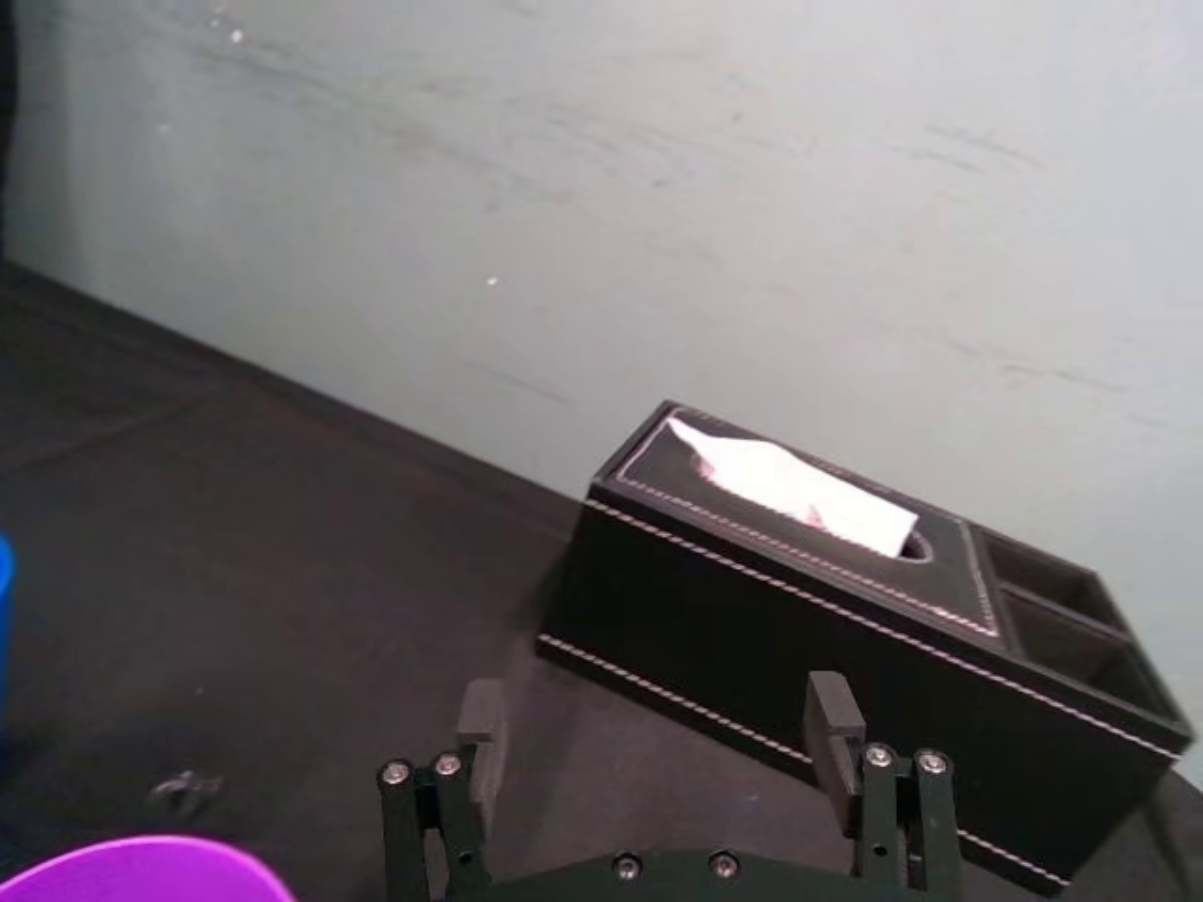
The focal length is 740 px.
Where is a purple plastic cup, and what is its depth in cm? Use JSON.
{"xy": [143, 869], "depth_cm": 14.2}
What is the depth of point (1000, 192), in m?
0.564
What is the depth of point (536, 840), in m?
0.258
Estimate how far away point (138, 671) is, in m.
0.269
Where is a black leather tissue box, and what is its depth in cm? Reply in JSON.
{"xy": [984, 649], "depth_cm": 27.2}
